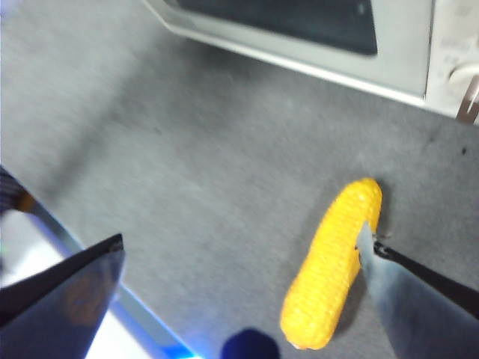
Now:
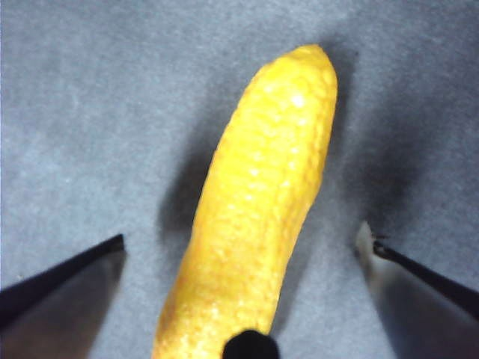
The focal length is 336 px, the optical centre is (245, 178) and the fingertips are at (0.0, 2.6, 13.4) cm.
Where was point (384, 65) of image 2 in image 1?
[408, 190]
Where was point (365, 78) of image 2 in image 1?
[398, 195]
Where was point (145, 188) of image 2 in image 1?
[284, 238]
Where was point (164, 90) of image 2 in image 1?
[299, 193]
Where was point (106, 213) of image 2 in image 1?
[263, 249]
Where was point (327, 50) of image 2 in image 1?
[379, 181]
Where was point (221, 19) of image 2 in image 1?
[331, 167]
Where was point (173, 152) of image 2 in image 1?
[300, 221]
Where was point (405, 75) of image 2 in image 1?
[419, 196]
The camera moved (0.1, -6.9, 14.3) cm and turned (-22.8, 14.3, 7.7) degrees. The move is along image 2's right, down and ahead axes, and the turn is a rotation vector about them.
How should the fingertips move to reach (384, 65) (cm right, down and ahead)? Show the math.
Same point in image 1: (408, 190)
Lens distortion: small
Without the rotation = (408, 190) rotated by (22.8, -14.3, -7.7) degrees = (313, 38)
Disparity in x = 313 - 384 = -71 px
Pixels from centre = 313 - 245 = 68 px
Depth = (focal length · move right - pixels from centre · move ahead) / disparity = (336 · 0.1 - 68 · 14.3) / (-71) = (33.6 - 972.4) / (-71) = -938.8 / (-71) = 13.2 cm
Right of the camera = (x - centre x) · depth / focal length = (384 - 245) · 13.2 / 336 = 5.5 cm
Down from the camera = (y - centre y) · depth / focal length = (65 - 178) · 13.2 / 336 = -4.4 cm
From the fingertips = (right, down, depth) - fingertips = (5.5, -4.4, 13.2) - (0.0, 2.6, 13.4) = (5.5, -7.0, -0.2) cm
If I closed now, would that point be between the fingertips? no
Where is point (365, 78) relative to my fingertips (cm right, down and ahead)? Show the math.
Same point in image 1: (398, 195)
Lens distortion: small
Without the rotation = (398, 195) rotated by (22.8, -14.3, -7.7) degrees = (303, 45)
Disparity in x = 303 - 365 = -62 px
Pixels from centre = 303 - 245 = 58 px
Depth = (focal length · move right - pixels from centre · move ahead) / disparity = (336 · 0.1 - 58 · 14.3) / (-62) = (33.6 - 829.4) / (-62) = -795.8 / (-62) = 12.8 cm
Right of the camera = (x - centre x) · depth / focal length = (365 - 245) · 12.8 / 336 = 4.6 cm
Down from the camera = (y - centre y) · depth / focal length = (78 - 178) · 12.8 / 336 = -3.8 cm
From the fingertips = (right, down, depth) - fingertips = (4.6, -3.8, 12.8) - (0.0, 2.6, 13.4) = (4.6, -6.4, -0.6) cm
If I closed now, would that point be between the fingertips? no
